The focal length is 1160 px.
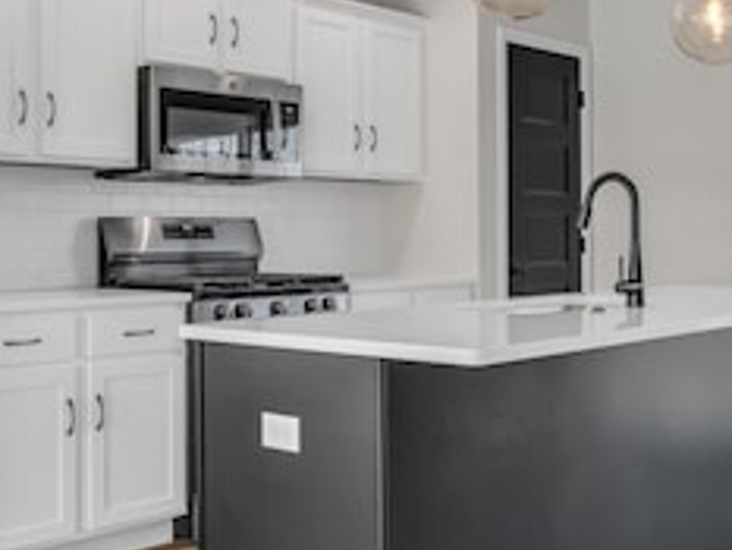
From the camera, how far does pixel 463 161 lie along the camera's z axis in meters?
5.42

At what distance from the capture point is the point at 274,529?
8.61 feet

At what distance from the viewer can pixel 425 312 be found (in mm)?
3040

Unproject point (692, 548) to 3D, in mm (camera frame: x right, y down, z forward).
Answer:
(951, 792, 3288)

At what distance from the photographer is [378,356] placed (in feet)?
7.64

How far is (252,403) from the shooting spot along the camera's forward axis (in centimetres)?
265

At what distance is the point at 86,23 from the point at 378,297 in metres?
1.60

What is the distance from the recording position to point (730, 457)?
11.4ft

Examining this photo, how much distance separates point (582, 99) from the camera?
6.06m

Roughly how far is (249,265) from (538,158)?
1.64 m

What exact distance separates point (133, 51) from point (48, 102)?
402 mm

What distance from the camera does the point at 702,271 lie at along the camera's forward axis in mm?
5631

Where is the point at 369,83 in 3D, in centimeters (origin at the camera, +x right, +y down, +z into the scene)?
(3, -89, 533)

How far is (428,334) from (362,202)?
3.32 metres

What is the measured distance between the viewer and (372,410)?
236 cm

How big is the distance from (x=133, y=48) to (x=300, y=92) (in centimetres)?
78

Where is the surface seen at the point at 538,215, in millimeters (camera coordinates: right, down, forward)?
(903, -311, 5907)
